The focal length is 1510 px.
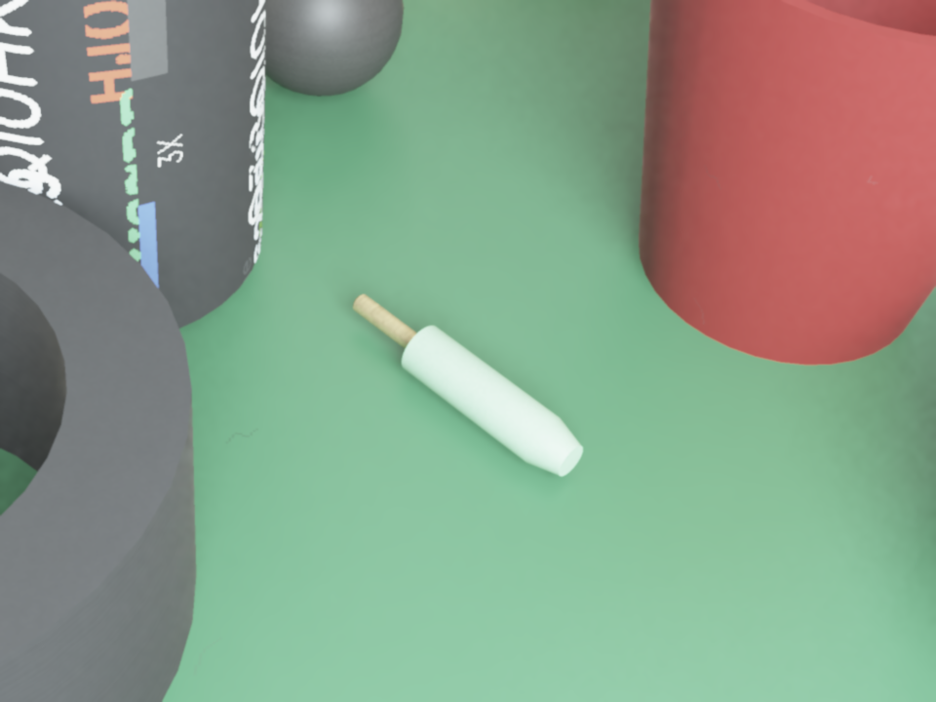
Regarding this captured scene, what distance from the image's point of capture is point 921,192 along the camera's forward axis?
0.278 m

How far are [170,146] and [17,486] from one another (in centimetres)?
6.8

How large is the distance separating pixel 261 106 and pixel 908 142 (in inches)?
4.74

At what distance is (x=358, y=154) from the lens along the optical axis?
35.4 centimetres

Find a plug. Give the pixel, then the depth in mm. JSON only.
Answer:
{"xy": [480, 392], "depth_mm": 291}

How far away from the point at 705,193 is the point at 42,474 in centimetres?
14.3

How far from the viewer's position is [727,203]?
0.961 feet

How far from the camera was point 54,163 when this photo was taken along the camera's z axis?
261 mm

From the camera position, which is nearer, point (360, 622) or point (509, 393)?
point (360, 622)

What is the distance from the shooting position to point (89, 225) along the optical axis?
255mm

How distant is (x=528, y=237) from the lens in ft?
1.116

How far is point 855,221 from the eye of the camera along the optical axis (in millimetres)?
284

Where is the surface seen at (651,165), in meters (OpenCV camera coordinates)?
(0.038, -0.039, 0.313)

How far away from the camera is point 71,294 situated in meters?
0.243

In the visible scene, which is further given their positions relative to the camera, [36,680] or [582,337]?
[582,337]

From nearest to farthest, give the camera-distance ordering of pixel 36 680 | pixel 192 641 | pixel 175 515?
pixel 36 680
pixel 175 515
pixel 192 641

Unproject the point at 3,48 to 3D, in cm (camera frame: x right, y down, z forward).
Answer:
(-7.5, -4.9, 24.5)

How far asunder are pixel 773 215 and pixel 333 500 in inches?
3.92
